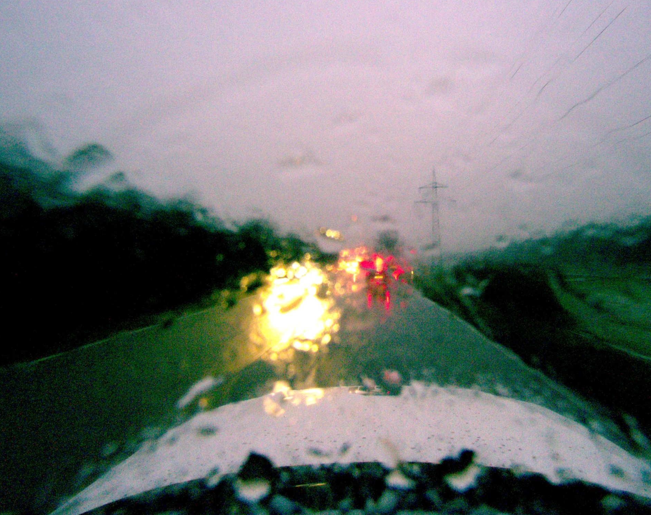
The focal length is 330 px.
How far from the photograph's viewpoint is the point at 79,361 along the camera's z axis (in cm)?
603

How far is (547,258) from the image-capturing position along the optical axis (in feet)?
39.3

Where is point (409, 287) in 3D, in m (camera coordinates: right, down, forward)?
(6.34, 2.22, 24.21)

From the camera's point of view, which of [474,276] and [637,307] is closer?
[474,276]

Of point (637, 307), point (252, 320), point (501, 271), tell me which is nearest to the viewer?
point (252, 320)

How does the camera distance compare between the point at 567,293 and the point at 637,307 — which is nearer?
the point at 567,293

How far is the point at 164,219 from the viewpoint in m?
20.4

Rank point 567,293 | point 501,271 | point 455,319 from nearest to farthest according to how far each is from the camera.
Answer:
point 455,319 → point 567,293 → point 501,271

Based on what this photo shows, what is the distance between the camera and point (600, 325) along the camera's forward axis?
20.6 m

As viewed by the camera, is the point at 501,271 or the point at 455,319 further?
the point at 501,271

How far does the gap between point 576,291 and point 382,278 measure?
10.9 meters

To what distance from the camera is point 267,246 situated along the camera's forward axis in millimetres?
33547

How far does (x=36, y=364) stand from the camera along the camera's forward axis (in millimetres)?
5946

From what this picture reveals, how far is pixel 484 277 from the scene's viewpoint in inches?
605

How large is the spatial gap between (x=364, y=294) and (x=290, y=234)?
105 ft

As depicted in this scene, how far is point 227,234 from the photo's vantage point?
26.5 meters

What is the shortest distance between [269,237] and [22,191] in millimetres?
21568

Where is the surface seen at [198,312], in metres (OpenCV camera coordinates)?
(-3.92, 1.72, 11.16)

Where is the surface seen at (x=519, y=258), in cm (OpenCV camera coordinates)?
(781, 3, 1244)

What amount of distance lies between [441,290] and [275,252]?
27588 millimetres

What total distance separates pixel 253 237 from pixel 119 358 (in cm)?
2387

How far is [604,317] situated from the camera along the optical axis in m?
22.8

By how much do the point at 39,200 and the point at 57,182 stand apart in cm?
152
